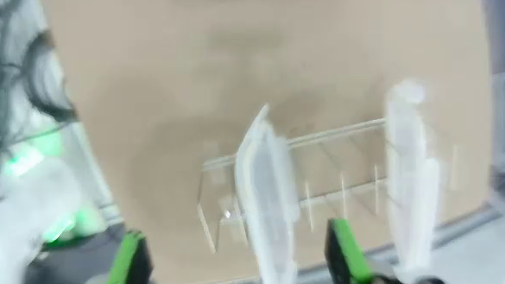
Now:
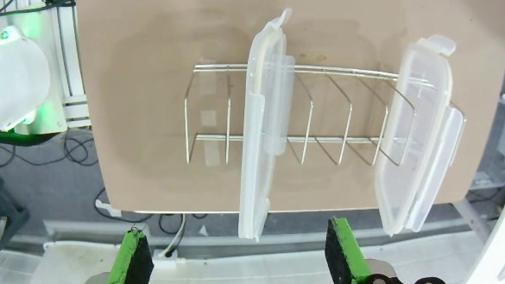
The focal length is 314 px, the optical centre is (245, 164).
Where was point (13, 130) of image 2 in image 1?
[59, 238]
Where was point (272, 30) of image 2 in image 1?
[250, 141]
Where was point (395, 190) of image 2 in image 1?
[402, 230]
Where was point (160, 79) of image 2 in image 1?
[177, 181]
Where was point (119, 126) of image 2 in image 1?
[152, 225]
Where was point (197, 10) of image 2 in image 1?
[190, 116]
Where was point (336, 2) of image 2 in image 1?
[309, 72]
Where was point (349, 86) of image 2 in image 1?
[342, 143]
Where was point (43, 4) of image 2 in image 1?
[56, 124]
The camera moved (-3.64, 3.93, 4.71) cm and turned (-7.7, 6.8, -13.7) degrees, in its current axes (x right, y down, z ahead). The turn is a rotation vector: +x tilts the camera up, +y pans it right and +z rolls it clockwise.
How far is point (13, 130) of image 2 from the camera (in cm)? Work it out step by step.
Match in image 1: (59, 238)
Lens distortion: too large to triangulate
Depth by eye ≈ 46.4 cm
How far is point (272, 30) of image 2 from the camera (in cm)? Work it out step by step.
Match in image 1: (250, 141)
Lens distortion: too large to triangulate
Depth by eye ≈ 21.2 cm
